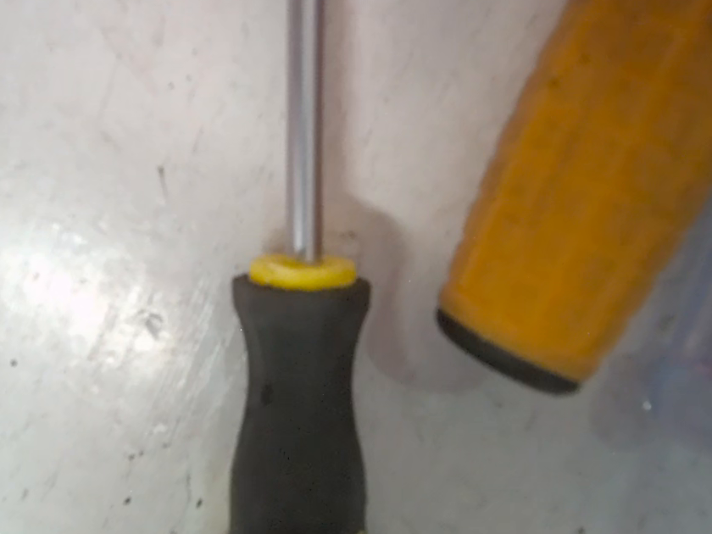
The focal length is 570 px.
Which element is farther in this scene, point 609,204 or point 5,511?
point 5,511

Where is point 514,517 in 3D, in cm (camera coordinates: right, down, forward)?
(2.5, 3.8, 9.5)

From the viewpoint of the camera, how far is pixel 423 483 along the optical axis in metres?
0.093

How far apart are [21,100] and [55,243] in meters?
0.020

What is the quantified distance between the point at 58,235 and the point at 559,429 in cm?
8.1

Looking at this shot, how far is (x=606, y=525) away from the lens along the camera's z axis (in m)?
0.096

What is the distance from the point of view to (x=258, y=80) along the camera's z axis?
78 mm

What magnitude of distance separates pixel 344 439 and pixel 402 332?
0.72 inches

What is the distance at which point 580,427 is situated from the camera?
0.092 meters

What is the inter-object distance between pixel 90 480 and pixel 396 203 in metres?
0.066

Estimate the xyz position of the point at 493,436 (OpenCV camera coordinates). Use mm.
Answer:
(21, 25, 92)

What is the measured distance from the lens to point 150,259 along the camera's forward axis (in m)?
0.083

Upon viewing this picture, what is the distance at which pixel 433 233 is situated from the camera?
84 millimetres

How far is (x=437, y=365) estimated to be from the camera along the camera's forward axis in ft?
0.291

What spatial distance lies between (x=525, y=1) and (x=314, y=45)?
0.091 ft

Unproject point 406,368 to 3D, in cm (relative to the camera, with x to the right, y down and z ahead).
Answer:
(0.7, 1.5, 8.9)

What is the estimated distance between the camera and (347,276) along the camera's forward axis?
0.076 metres

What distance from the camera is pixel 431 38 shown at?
7.8cm

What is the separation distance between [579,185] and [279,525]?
0.053m

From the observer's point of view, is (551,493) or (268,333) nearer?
(268,333)

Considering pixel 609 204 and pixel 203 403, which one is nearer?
pixel 609 204
